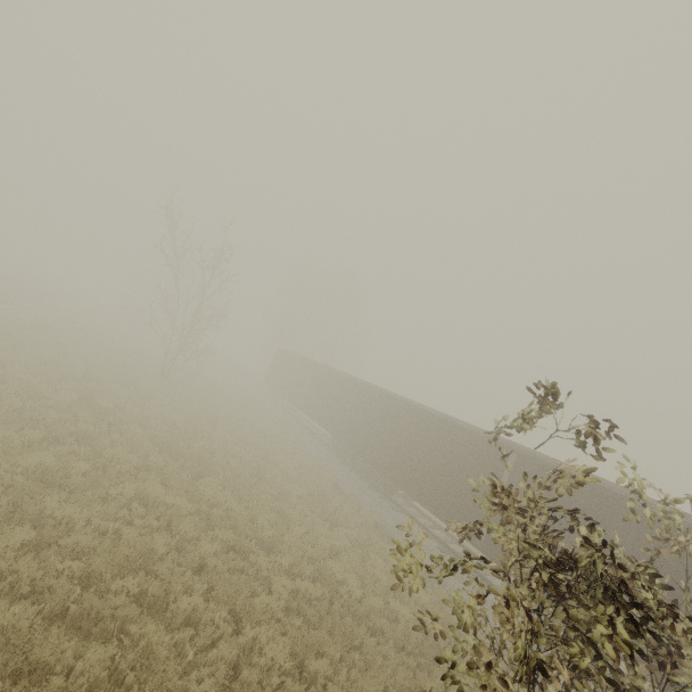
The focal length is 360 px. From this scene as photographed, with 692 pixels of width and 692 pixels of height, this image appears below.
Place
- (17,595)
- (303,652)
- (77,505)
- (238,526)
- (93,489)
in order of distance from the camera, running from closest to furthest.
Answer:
1. (17,595)
2. (303,652)
3. (77,505)
4. (93,489)
5. (238,526)

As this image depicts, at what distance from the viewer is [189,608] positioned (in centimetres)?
645

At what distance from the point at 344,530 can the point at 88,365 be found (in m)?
15.3

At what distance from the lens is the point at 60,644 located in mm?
5199

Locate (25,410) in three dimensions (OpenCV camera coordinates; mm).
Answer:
(-10031, 2036, 11508)

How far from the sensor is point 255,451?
17727mm

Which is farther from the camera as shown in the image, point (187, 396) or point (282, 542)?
point (187, 396)

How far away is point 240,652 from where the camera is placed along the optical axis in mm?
6232

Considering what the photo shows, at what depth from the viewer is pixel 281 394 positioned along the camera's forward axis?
101ft

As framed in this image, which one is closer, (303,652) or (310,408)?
(303,652)

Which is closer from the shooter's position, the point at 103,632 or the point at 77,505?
the point at 103,632

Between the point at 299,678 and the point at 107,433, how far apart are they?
9831 mm

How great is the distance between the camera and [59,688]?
4435 mm

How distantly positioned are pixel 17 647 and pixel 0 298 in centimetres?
2997

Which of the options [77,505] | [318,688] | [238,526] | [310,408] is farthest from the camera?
[310,408]

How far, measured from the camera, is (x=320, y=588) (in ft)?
29.1

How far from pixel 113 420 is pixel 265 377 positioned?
22580 millimetres

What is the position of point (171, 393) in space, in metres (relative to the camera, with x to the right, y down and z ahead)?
(-10.19, 2.80, 21.37)

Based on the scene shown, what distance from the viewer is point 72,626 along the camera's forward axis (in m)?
5.75

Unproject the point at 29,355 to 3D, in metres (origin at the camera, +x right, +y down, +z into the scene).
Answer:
(-13.31, 0.44, 15.39)
